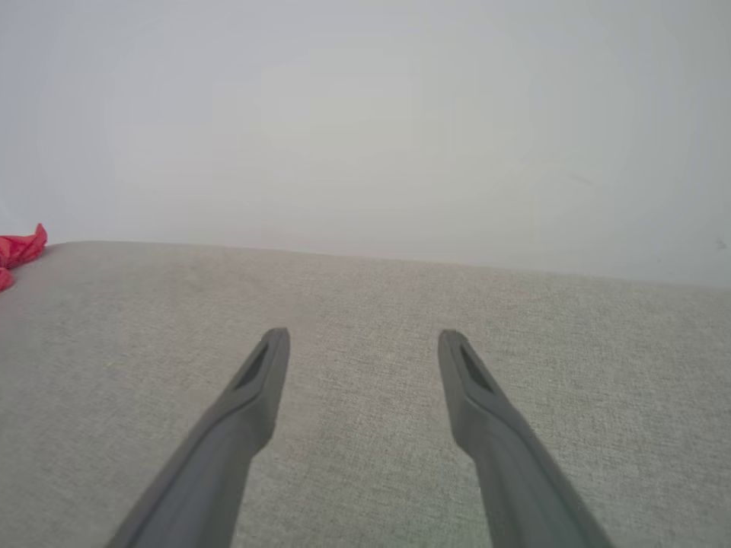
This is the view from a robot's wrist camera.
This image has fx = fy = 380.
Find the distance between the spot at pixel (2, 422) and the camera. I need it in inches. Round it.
That's 9 in.
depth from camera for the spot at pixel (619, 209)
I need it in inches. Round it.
The camera is 16 in from the spot at pixel (619, 209).
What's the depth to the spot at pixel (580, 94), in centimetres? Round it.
I'd say 36 cm.
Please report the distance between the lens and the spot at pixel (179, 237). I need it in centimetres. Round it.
That's 64 cm.
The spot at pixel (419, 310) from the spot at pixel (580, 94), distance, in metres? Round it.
That's roughly 0.27 m.
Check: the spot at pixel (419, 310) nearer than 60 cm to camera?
Yes
